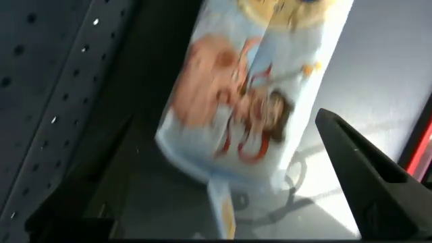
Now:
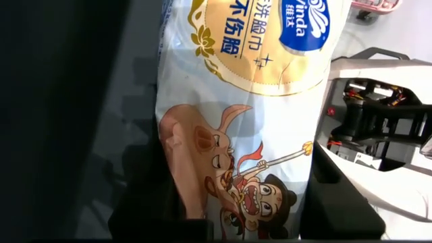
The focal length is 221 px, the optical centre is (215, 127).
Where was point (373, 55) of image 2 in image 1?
out of view
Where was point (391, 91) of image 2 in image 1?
out of view
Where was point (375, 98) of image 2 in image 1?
out of view
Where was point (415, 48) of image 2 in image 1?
out of view
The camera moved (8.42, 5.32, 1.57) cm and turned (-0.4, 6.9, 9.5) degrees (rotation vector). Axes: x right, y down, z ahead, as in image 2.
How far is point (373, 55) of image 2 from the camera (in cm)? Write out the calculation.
Match in image 1: out of view, so can't triangulate
Depth by eye ≈ 91.8 cm
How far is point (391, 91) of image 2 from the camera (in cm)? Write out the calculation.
Match in image 1: out of view, so can't triangulate
Depth by eye ≈ 90.1 cm
